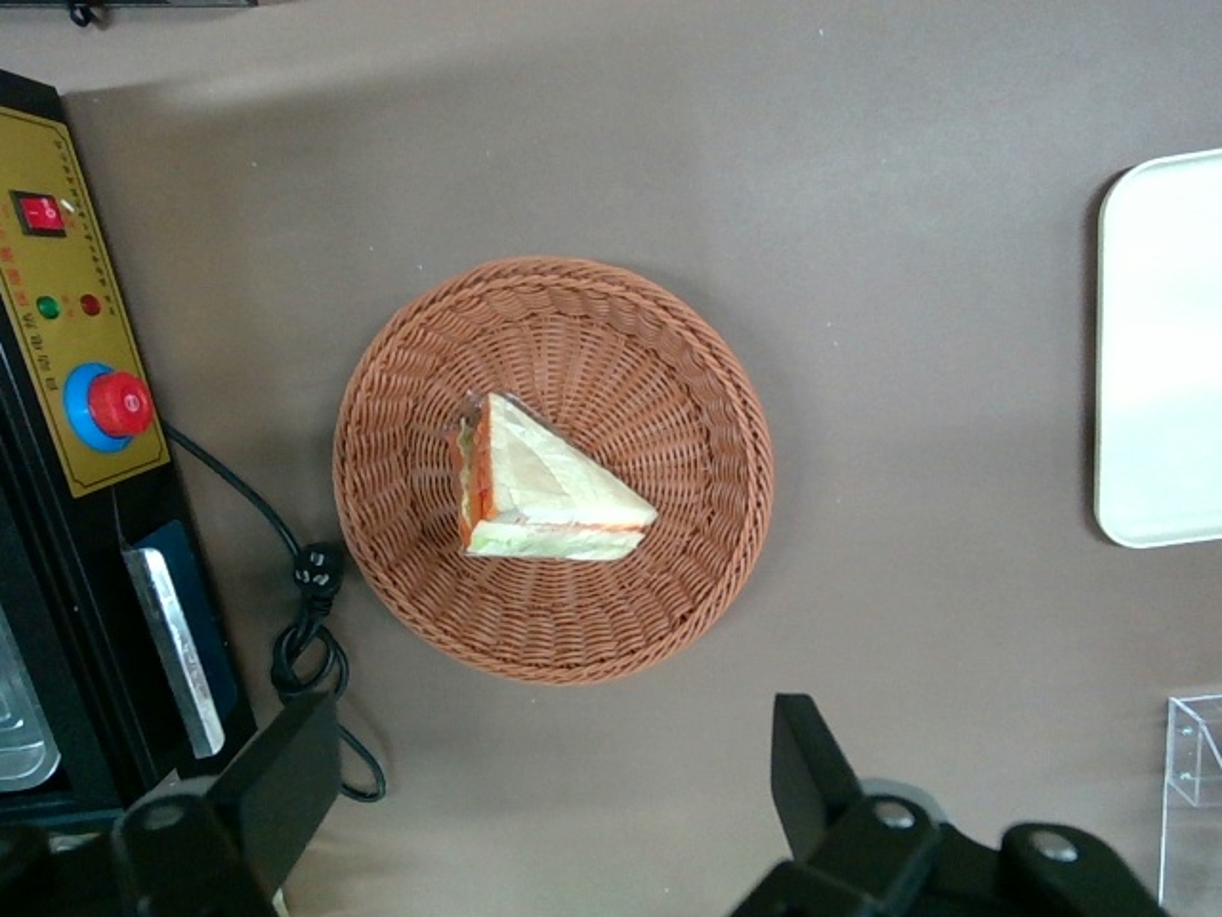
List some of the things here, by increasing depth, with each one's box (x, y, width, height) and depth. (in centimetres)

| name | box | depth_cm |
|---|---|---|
| sandwich wedge | [454, 394, 203, 166] | 43.3 |
| black yellow control box | [0, 107, 168, 390] | 45.7 |
| white tray | [1096, 151, 126, 397] | 49.9 |
| brown wicker basket | [334, 258, 439, 426] | 50.7 |

